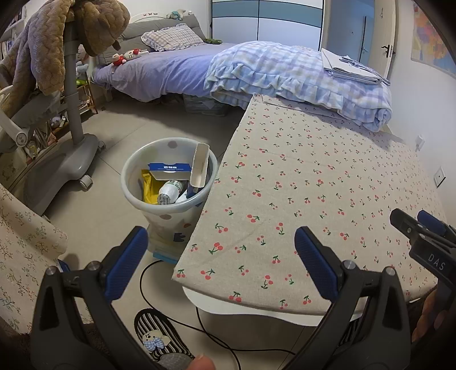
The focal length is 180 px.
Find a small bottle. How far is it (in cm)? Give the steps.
Location: (170, 191)
Edges: (161, 187), (177, 197)
Apparent size = sqrt((177 - 161)^2 + (197 - 187)^2) = 19 px
Real size ≈ 3.6 cm
Distance from the camera = focal length * real size / apparent size = 180 * 3.6 / 19 = 34.1 cm
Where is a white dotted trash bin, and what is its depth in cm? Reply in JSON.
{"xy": [171, 222], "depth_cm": 30.3}
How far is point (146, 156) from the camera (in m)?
0.357
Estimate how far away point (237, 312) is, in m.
0.150
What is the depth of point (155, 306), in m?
0.375
